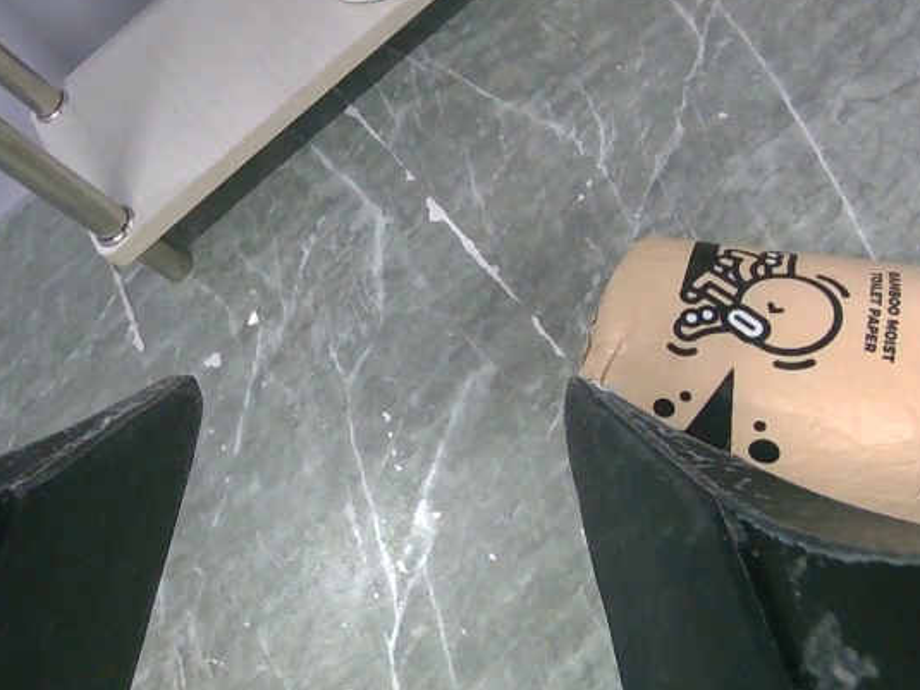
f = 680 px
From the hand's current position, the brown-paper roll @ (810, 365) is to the right.
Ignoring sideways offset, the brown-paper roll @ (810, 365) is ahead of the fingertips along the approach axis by 5.5 centimetres.
